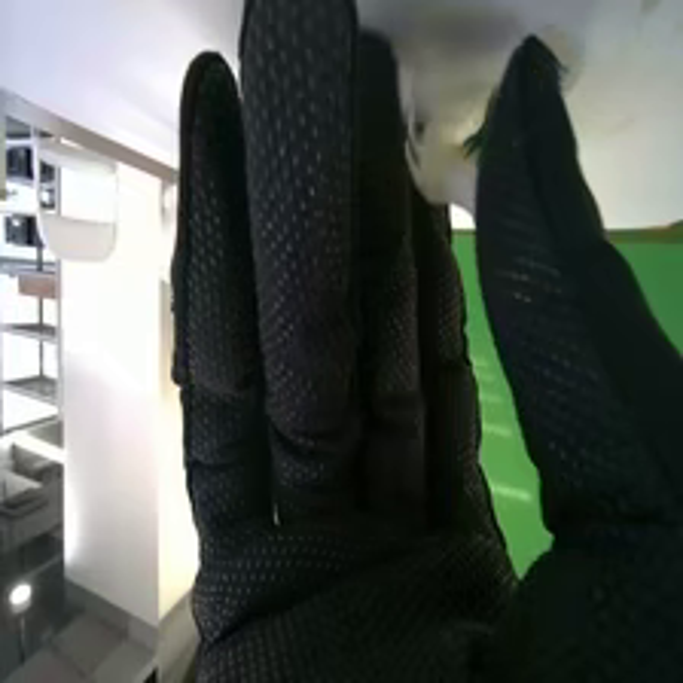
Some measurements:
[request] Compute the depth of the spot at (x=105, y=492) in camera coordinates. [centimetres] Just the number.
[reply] 290.0
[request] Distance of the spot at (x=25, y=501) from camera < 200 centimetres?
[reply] nope
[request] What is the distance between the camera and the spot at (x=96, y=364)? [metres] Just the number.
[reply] 2.870
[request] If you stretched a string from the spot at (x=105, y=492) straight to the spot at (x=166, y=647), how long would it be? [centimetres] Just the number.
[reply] 90.4
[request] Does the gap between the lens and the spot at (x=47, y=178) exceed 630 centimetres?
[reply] nope
